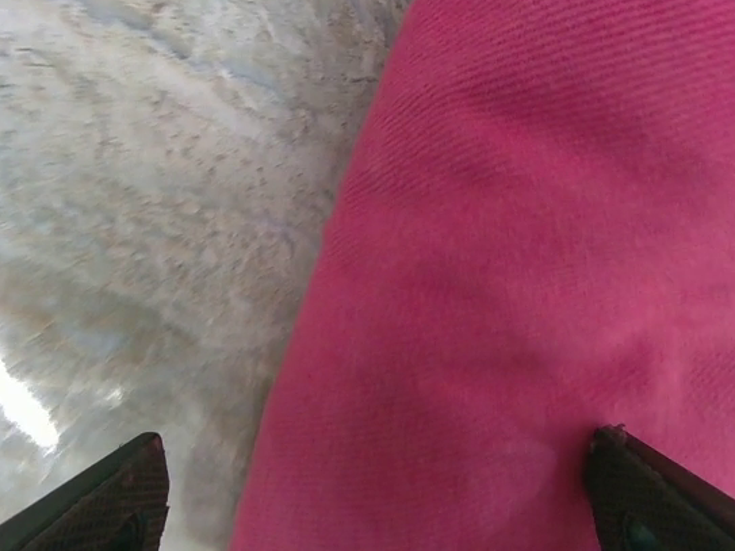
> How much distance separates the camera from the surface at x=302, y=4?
Approximately 11 centimetres.
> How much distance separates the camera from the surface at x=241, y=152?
Approximately 12 centimetres.
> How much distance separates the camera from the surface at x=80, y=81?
Approximately 10 centimetres.
